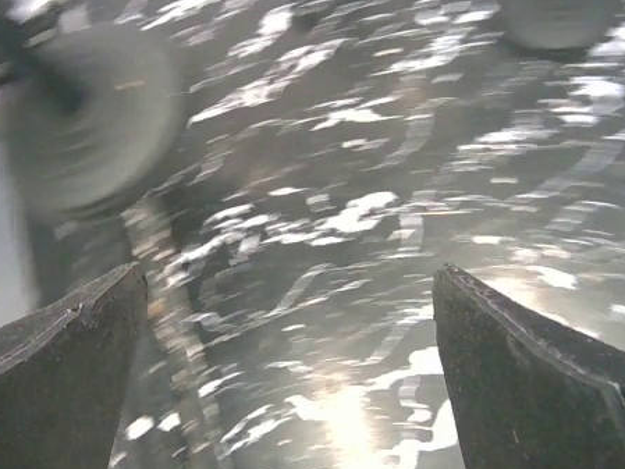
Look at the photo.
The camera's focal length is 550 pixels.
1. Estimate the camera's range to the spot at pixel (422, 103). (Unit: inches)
18.2
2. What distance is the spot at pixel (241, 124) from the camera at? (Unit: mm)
509
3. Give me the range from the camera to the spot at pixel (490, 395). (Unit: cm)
10.7
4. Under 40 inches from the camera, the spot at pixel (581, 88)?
yes
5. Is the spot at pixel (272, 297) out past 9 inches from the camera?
yes
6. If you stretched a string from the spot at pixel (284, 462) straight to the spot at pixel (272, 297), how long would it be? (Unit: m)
0.127
